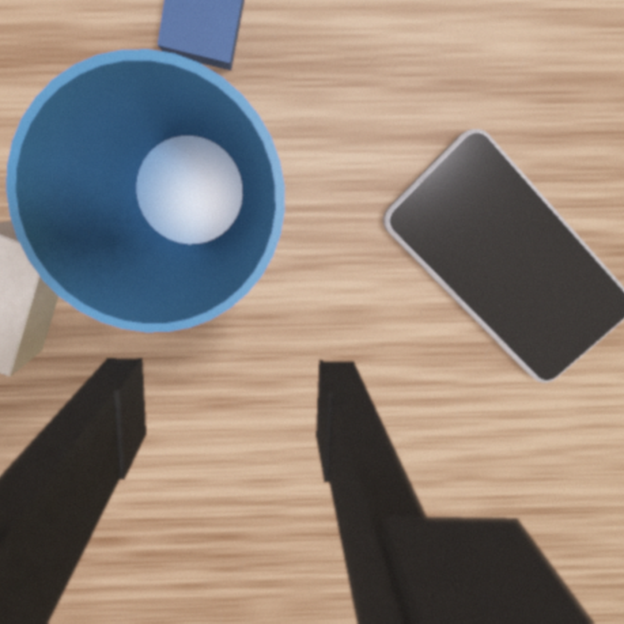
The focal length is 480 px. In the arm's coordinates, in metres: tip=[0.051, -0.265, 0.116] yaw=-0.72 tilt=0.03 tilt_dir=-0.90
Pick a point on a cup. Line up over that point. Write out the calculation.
Cup: pixel (146, 191)
Spot straight below the gripper: (242, 287)
Offset right in the picture ≈ -0.051 m
Offset up in the picture ≈ 0.052 m
Picture right, in the arm's axes = (cos(yaw), sin(yaw)) = (cos(-0.72), sin(-0.72)) = (0.752, -0.659)
Picture up, in the arm's axes = (-sin(yaw), cos(yaw)) = (0.659, 0.752)
Move = offset right · picture right + offset up · picture up = -0.051 · (0.752, -0.659) + 0.052 · (0.659, 0.752) = (-0.004, 0.073) m
Goal = tip + move = (0.051, -0.265) + (-0.004, 0.073) = (0.047, -0.192) m
Distance to move = √((-0.004)² + 0.073²) = 0.073 m
Lined up before the move (within 0.02 m)? 0.073 ≥ 0.02, so no
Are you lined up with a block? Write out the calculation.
Block: pixel (0, 305)
Spot straight below the gripper: (242, 287)
Offset right in the picture ≈ -0.116 m
Offset up in the picture ≈ -0.001 m
Picture right, in the arm's axes = (cos(yaw), sin(yaw)) = (cos(-0.72), sin(-0.72)) = (0.752, -0.659)
Picture up, in the arm's axes = (-sin(yaw), cos(yaw)) = (0.659, 0.752)
Move = offset right · picture right + offset up · picture up = -0.116 · (0.752, -0.659) + (-0.001) · (0.659, 0.752) = (-0.088, 0.076) m
Goal = tip + move = (0.051, -0.265) + (-0.088, 0.076) = (-0.037, -0.189) m
Distance to move = √((-0.088)² + 0.076²) = 0.116 m
Lined up (within 0.02 m)? 0.116 ≥ 0.02, so no
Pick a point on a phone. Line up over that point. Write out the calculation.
Phone: pixel (507, 256)
Spot straight below the gripper: (242, 287)
Offset right in the picture ≈ 0.146 m
Offset up in the picture ≈ 0.019 m
Picture right, in the arm's axes = (cos(yaw), sin(yaw)) = (cos(-0.72), sin(-0.72)) = (0.752, -0.659)
Picture up, in the arm's axes = (-sin(yaw), cos(yaw)) = (0.659, 0.752)
Move = offset right · picture right + offset up · picture up = 0.146 · (0.752, -0.659) + 0.019 · (0.659, 0.752) = (0.122, -0.082) m
Goal = tip + move = (0.051, -0.265) + (0.122, -0.082) = (0.173, -0.347) m
Distance to move = √(0.122² + (-0.082)²) = 0.147 m
Lined up before the move (within 0.02 m)? 0.147 ≥ 0.02, so no
